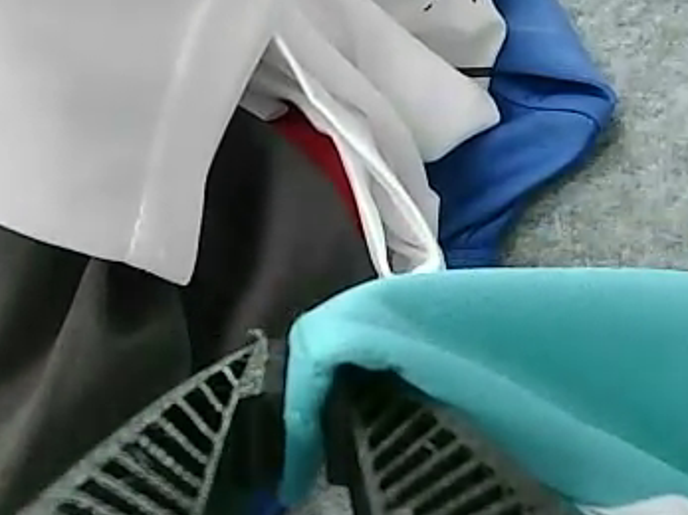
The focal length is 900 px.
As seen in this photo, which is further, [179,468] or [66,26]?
[66,26]

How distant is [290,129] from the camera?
0.210m

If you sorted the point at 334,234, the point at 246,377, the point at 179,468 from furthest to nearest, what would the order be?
the point at 334,234, the point at 246,377, the point at 179,468

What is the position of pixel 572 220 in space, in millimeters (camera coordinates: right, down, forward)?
(60, -10, 236)

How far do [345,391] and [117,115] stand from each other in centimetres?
8.0

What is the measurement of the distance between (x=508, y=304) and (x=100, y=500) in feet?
0.201

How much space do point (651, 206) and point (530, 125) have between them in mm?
38

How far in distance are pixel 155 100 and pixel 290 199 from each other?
0.039 meters

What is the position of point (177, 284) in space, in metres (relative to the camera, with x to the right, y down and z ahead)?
(-0.034, 0.005, 0.183)

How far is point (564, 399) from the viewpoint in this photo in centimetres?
13.3

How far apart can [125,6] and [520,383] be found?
0.102 meters

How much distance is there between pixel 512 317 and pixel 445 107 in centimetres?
11.7

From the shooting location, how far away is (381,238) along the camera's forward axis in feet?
0.665

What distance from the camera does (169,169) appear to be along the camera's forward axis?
0.581ft

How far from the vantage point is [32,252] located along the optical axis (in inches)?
6.53

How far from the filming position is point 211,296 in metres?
0.192

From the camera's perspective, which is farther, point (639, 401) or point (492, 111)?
point (492, 111)

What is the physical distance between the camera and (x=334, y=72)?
0.703ft

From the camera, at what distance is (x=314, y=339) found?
12.2 centimetres

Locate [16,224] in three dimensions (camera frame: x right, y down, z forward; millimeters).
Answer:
(-59, -6, 162)

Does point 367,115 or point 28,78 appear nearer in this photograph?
point 28,78

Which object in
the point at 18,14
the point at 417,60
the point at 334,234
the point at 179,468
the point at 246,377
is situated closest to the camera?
the point at 179,468

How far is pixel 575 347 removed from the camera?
131mm
